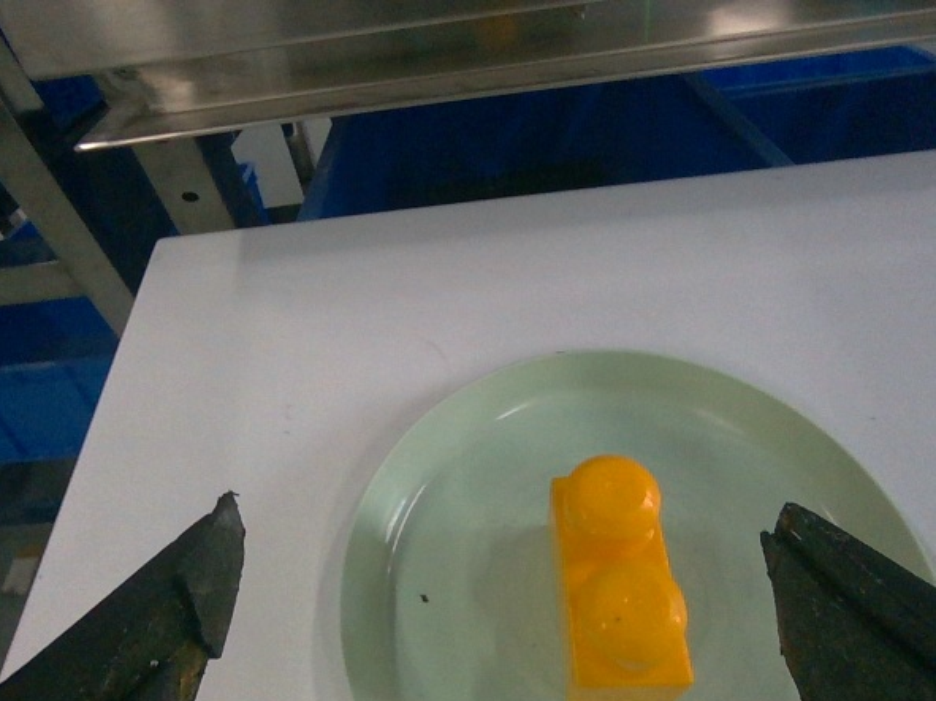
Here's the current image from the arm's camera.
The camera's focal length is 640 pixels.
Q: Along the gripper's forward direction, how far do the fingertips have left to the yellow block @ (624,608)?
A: 3.3 centimetres in the pointing direction.
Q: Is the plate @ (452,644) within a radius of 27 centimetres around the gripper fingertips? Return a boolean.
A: true
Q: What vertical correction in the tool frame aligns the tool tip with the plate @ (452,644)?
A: In gripper coordinates, the vertical correction needed to align with the plate @ (452,644) is 10.6 centimetres down.
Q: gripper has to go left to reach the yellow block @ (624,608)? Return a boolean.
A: false
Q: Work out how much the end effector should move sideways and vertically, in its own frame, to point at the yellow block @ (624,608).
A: Move the gripper 3.7 centimetres right and 5.5 centimetres down.
